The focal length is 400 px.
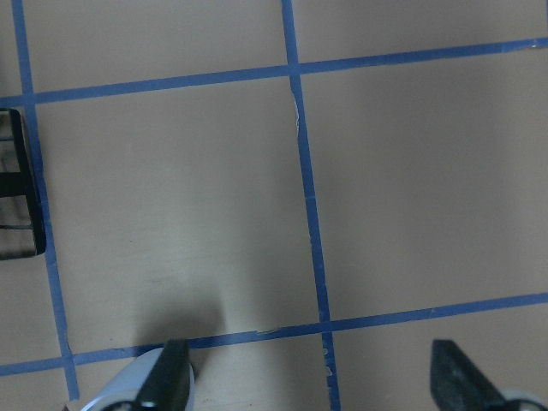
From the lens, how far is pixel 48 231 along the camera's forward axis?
14.25 inches

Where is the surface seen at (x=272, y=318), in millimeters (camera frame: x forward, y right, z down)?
(371, -3, 105)

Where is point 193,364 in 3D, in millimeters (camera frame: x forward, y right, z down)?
(371, -78, 147)

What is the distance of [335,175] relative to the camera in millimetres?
366

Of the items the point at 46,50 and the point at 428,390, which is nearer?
the point at 46,50

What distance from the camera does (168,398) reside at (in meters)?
0.12

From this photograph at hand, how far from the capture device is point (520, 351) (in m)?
0.38

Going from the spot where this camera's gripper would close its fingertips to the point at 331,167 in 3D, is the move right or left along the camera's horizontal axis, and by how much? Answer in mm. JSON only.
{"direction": "right", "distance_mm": 39}

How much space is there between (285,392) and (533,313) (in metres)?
0.25

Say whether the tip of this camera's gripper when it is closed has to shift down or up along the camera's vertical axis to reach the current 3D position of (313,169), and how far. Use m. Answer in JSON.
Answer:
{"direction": "up", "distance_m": 0.092}

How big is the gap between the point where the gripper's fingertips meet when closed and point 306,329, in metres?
0.22

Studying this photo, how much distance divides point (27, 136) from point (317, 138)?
10.30 inches

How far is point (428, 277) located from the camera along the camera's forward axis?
373mm

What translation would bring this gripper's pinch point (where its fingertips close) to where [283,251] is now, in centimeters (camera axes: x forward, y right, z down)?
(20.8, -0.5, -1.6)

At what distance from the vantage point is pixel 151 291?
36.7cm

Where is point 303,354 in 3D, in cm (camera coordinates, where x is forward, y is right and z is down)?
(37.3, 2.6, 13.8)

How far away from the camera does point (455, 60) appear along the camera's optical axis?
0.36 metres

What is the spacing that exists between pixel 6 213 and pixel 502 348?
0.48 metres

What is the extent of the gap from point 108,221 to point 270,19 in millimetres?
235

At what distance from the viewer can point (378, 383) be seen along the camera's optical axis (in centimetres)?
37.6

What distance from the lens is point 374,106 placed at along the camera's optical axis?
364 mm

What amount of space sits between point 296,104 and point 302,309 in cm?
19.0

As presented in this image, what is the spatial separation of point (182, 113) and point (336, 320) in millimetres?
239
